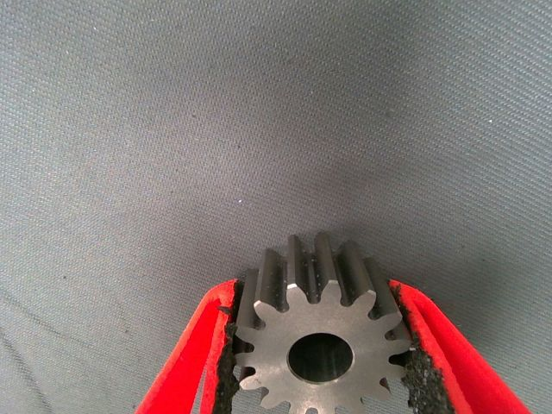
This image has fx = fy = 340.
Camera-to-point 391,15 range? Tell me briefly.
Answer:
Roughly 3.0 inches.
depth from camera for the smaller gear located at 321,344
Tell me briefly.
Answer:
Its depth is about 3.3 inches.
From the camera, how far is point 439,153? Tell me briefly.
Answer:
Around 3.4 inches.
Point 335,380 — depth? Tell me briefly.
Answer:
That's 3.1 inches.
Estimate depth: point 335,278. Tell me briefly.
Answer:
The depth is 2.8 inches.
